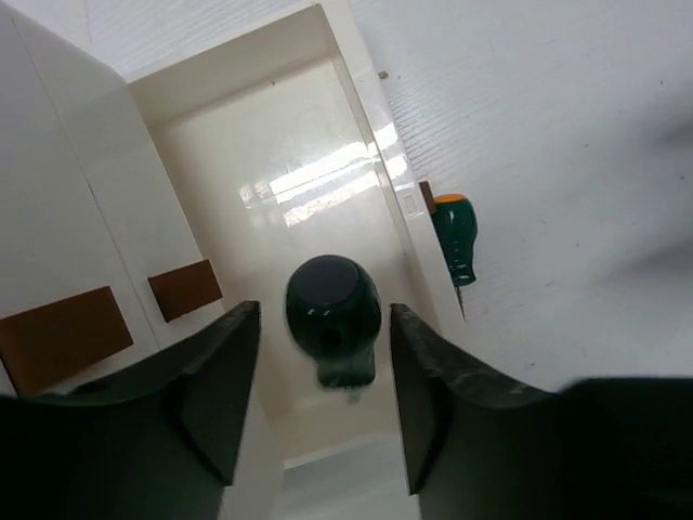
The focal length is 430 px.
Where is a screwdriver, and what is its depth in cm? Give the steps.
Position in the image: (334, 314)
Endpoints: (333, 255), (333, 388)
Apparent span = 388 - 255 = 133 px
Physical span ≈ 5.2 cm
Distance from the camera = focal length × physical span / apparent span = 430 × 5.2 / 133 = 16.8 cm
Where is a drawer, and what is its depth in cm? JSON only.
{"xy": [292, 141], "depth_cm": 29.9}
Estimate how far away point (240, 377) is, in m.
0.13
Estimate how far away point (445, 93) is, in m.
0.29
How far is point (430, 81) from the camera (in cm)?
29.1
